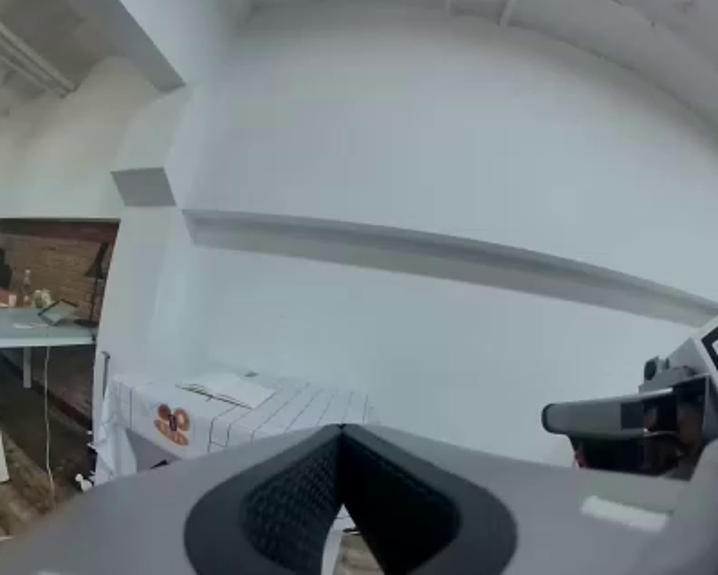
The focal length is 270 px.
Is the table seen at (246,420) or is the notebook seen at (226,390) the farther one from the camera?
the notebook

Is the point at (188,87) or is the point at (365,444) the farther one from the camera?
the point at (188,87)

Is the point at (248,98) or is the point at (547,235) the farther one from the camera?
the point at (248,98)

